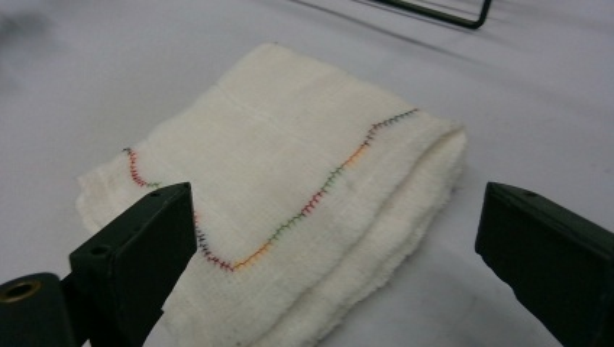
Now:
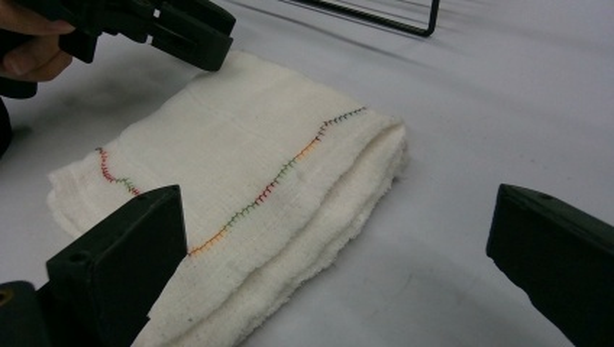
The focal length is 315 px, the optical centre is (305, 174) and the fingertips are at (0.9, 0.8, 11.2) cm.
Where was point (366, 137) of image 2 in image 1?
[422, 143]
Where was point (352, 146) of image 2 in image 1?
[407, 153]
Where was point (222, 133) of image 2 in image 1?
[260, 135]
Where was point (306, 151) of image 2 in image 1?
[355, 157]
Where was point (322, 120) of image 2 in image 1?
[370, 123]
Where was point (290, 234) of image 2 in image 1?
[342, 250]
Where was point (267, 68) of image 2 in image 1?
[304, 63]
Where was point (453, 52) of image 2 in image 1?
[506, 46]
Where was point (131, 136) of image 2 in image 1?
[160, 136]
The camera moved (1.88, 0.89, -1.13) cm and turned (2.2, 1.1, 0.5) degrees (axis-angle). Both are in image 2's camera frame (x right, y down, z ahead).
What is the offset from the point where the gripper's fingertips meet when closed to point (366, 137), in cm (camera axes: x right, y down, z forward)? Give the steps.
Same point in image 1: (422, 143)
Lens distortion: small
Without the rotation = (422, 143) rotated by (-2.2, -1.1, -0.5) degrees = (415, 154)
Parallax in x = 415 - 366 = 49 px
Pixels from centre = 415 - 305 = 110 px
Depth = (focal length * move right - pixels from centre * move ahead) / parallax = (315 * 1.88 - 110 * (-1.13)) / 49 = (592.2 - (-124.3)) / 49 = 716.5 / 49 = 14.6 cm
Right of the camera = (x - centre x) * depth / focal length = (366 - 305) * 14.6 / 315 = 2.8 cm
Down from the camera = (y - centre y) * depth / focal length = (137 - 174) * 14.6 / 315 = -1.7 cm
From the fingertips = (right, down, depth) - fingertips = (2.8, -1.7, 14.6) - (0.9, 0.8, 11.2) = (1.9, -2.5, 3.4) cm
Would the fingertips close on that exact spot? no
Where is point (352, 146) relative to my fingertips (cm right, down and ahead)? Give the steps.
Same point in image 1: (407, 153)
Lens distortion: small
Without the rotation = (407, 153) rotated by (-2.2, -1.1, -0.5) degrees = (400, 164)
Parallax in x = 400 - 352 = 48 px
Pixels from centre = 400 - 305 = 95 px
Depth = (focal length * move right - pixels from centre * move ahead) / parallax = (315 * 1.88 - 95 * (-1.13)) / 48 = (592.2 - (-107.35)) / 48 = 699.55 / 48 = 14.6 cm
Right of the camera = (x - centre x) * depth / focal length = (352 - 305) * 14.6 / 315 = 2.2 cm
Down from the camera = (y - centre y) * depth / focal length = (146 - 174) * 14.6 / 315 = -1.3 cm
From the fingertips = (right, down, depth) - fingertips = (2.2, -1.3, 14.6) - (0.9, 0.8, 11.2) = (1.3, -2.1, 3.4) cm
Would the fingertips close on that exact spot? no
